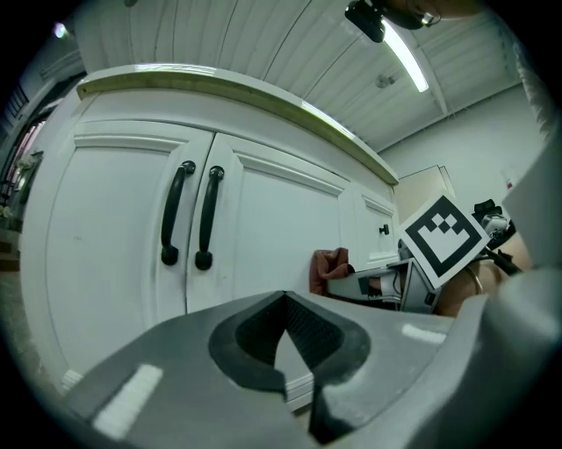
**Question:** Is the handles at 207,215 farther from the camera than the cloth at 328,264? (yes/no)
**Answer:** No.

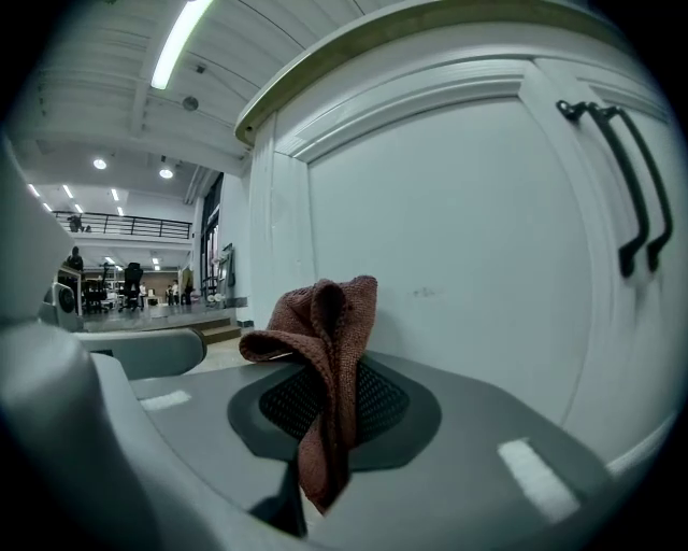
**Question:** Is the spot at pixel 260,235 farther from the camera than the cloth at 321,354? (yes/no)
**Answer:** Yes.

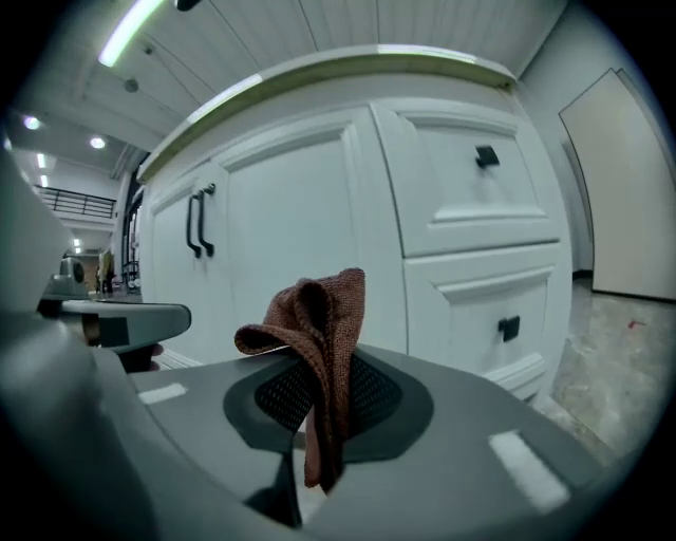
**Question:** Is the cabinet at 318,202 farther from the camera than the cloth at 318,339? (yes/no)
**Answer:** Yes.

